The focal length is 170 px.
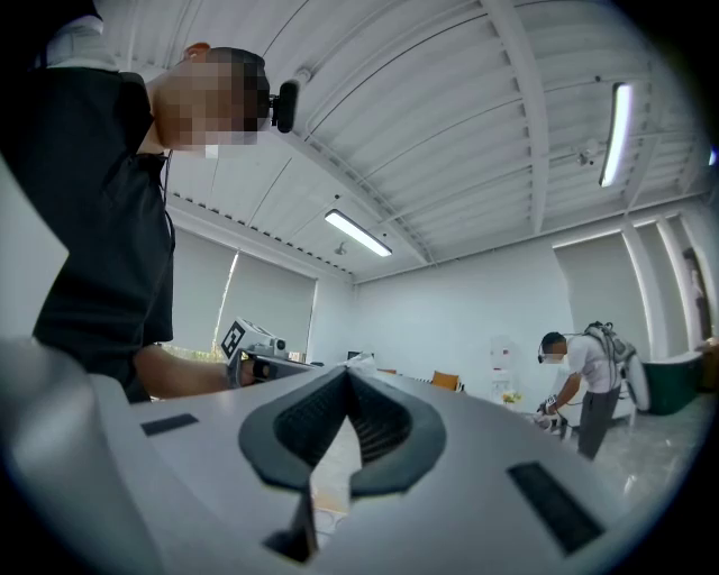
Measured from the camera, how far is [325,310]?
12.440ft

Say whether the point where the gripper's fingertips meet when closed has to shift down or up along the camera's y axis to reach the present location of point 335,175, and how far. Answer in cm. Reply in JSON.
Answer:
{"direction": "up", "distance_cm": 117.3}

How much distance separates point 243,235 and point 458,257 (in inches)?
151.46

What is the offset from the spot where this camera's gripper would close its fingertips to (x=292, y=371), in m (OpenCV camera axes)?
(-0.078, 0.069, 0.113)

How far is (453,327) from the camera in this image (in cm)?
252.0

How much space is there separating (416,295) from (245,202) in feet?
10.959

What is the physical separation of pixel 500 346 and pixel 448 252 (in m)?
1.750

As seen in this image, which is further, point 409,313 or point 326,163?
point 409,313

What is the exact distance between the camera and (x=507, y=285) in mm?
2074

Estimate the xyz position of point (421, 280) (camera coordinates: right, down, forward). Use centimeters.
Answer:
(136.8, -9.8, 320.3)

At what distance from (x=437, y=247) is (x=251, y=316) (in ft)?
11.838

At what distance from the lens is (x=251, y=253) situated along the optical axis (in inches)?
111.52

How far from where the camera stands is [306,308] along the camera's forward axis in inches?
140.52

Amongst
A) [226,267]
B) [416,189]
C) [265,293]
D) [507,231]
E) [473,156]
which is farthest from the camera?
[265,293]

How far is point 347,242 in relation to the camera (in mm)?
2982

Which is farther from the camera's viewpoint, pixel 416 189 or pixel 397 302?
pixel 397 302

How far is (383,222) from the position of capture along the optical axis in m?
2.100

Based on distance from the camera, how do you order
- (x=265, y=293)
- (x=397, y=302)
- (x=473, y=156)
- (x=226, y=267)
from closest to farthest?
(x=473, y=156) → (x=226, y=267) → (x=265, y=293) → (x=397, y=302)

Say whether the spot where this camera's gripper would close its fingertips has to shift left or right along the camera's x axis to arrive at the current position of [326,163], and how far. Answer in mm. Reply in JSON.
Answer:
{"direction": "left", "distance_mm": 257}

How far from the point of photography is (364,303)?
408.4 cm

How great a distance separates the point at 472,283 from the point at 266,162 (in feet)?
11.133

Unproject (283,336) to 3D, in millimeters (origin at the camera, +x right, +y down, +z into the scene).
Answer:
(-1354, 1012, 3142)

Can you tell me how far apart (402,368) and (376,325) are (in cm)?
108.0

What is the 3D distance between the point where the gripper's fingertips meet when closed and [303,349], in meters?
3.655

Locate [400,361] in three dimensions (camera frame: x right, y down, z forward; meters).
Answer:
(0.912, 1.444, 3.001)

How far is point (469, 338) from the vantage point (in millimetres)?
2287

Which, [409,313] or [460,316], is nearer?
[460,316]
